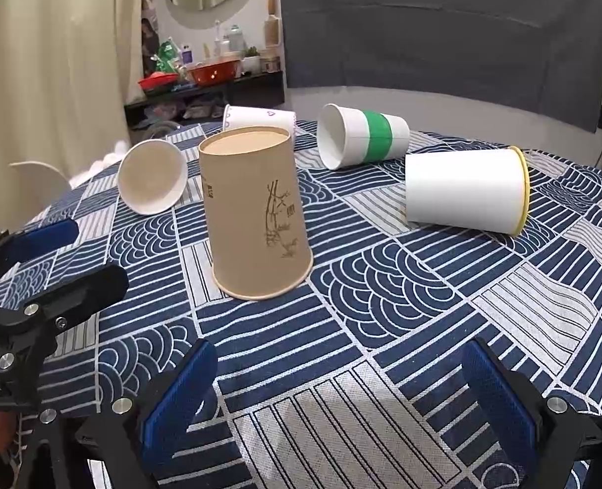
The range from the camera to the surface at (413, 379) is 126mm.
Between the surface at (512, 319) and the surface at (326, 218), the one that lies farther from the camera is the surface at (326, 218).
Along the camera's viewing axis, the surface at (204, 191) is 156mm out.
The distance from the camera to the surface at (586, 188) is 273mm.
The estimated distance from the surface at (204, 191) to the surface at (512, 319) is 189mm.
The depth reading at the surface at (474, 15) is 631mm.
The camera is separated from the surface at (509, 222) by 179mm.
